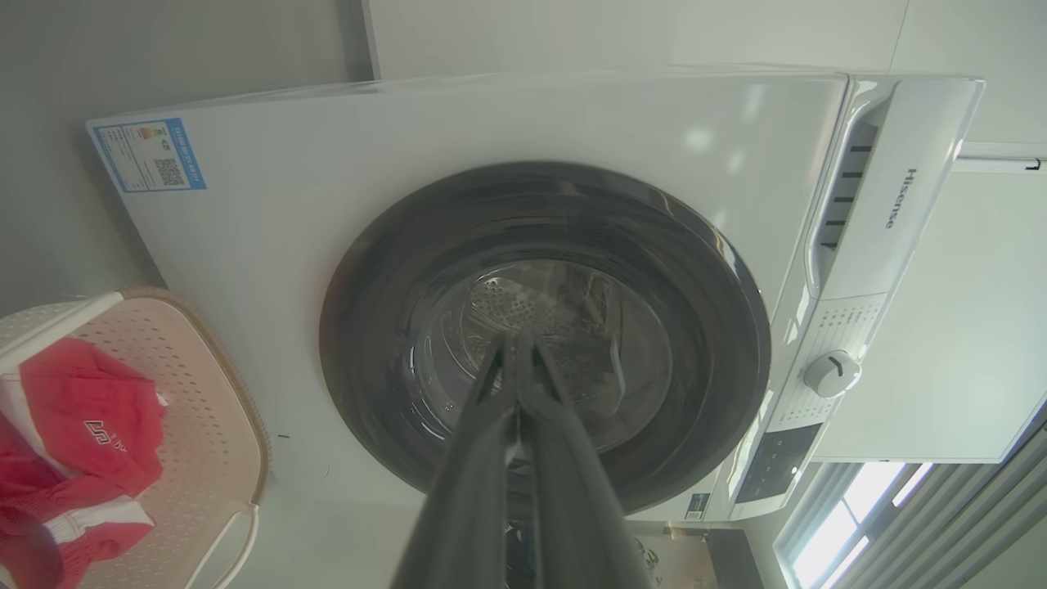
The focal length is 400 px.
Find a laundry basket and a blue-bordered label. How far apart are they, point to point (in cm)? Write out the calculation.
Laundry basket: pixel (140, 325), depth ≈ 38.0 cm
Blue-bordered label: pixel (147, 150), depth ≈ 38.0 cm
Offset across the image ≈ 17.6 cm
Depth offset = 38.0 - 38.0 = 0.0 cm
Straight-line distance = √(offset across the image² + depth offset²) = √(17.6² + 0.0²) = 17.6 cm
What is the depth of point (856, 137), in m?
0.321
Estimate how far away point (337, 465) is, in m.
0.614
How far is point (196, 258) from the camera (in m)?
0.441
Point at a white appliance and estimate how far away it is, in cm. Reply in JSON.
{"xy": [805, 156], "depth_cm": 33.0}
